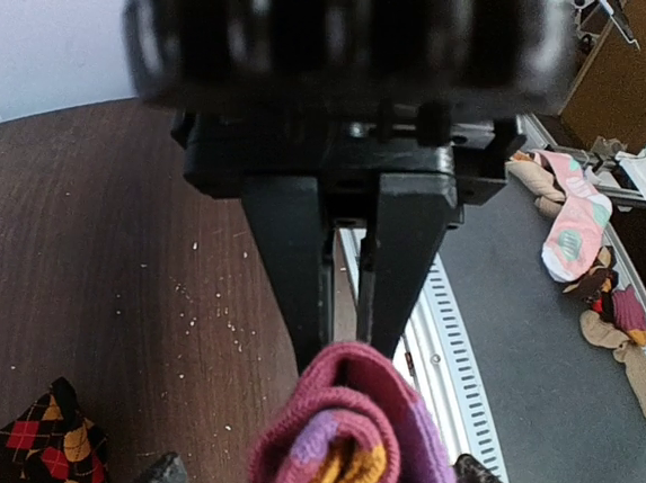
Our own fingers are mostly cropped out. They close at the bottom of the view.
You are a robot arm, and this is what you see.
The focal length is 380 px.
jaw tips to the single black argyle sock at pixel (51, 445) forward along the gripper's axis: 14.1 centimetres
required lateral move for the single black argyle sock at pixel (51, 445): Left
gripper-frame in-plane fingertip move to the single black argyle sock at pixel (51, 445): Left: 27.5 centimetres, down: 19.3 centimetres
